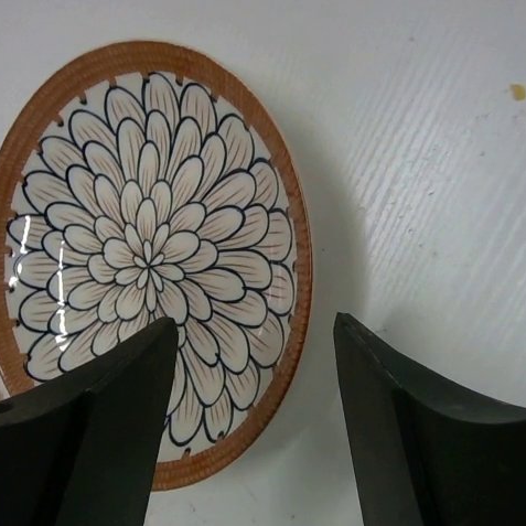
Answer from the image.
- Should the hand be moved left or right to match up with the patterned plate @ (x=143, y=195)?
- left
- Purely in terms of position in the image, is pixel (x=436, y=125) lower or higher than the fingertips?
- higher
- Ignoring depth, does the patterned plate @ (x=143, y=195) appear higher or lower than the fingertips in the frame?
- higher
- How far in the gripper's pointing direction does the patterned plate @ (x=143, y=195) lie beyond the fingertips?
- about 0.092 meters
